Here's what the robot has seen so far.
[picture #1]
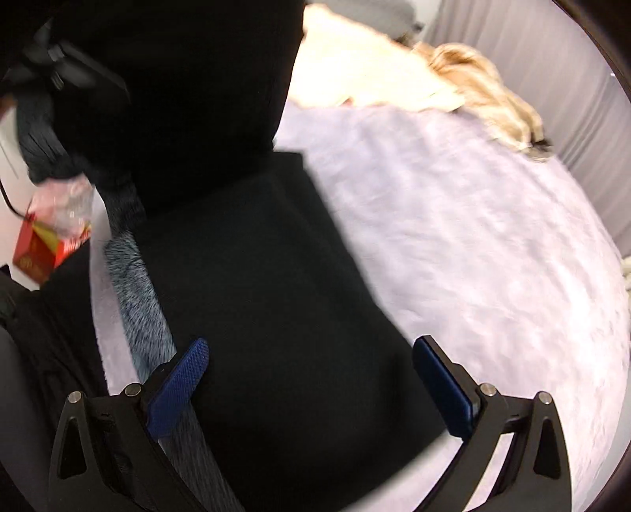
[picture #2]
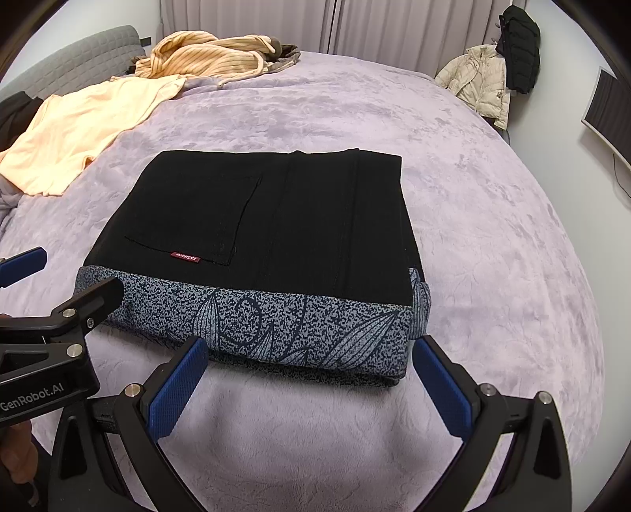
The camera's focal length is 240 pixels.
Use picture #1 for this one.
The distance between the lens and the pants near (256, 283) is 16.7 cm.
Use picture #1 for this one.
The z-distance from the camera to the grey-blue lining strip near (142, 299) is 14.9 cm.
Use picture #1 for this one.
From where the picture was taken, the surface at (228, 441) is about 11.3 cm away.
